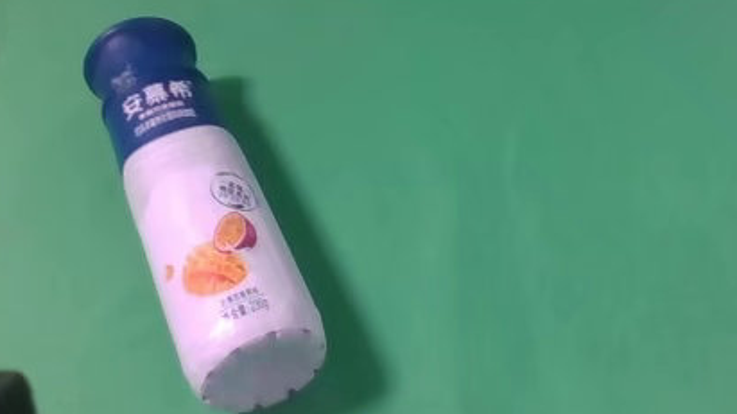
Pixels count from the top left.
- What would you say the width of the bottle is? Report lengths in cm. Leave out the unit.
= 4.9
- Please report the distance between the lens and the bottle. Report lengths in cm. Leave out the unit.
= 37.3
